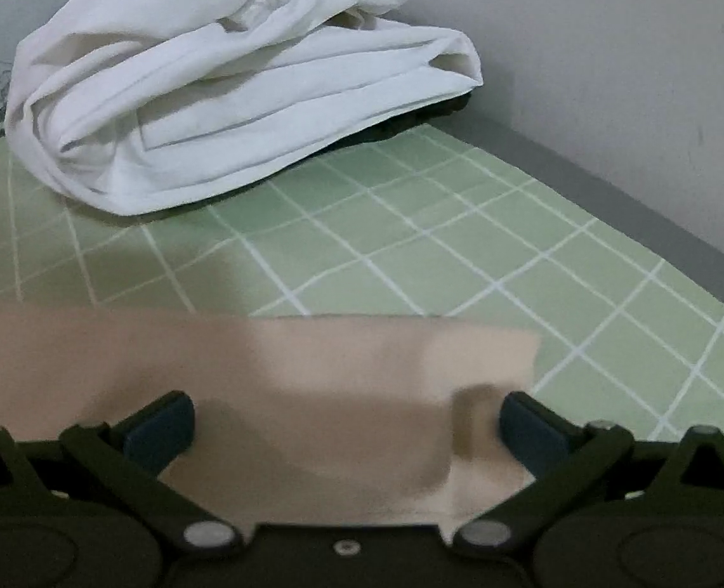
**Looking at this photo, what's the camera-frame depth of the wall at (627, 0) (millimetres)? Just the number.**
202

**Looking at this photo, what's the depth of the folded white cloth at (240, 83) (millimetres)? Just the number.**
193

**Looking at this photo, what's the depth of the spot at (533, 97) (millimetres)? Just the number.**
285

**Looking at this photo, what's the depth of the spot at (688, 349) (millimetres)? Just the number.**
172

